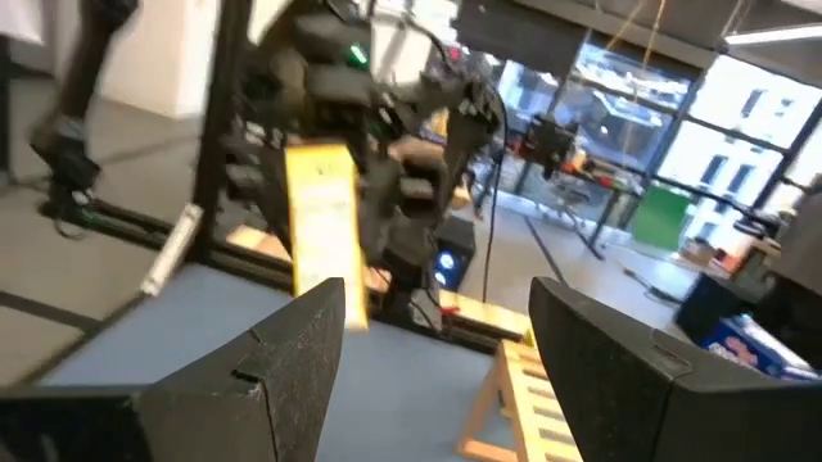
Query: Does the box @ (737, 340) lie on the left-hand or right-hand side of the gripper? Reply in plain English.
Result: Right for the box @ (737, 340).
Query: How far should the fingers shift up or down, in the wrist frame, to be in line with the box @ (737, 340)? (in inches) Reply in plain English.
Result: 7.1 inches down.
Query: Please estimate how far the box @ (737, 340) lies ahead of the gripper tips along its pointing axis. (in inches) Reply in plain English.
Result: 9.1 inches forward.
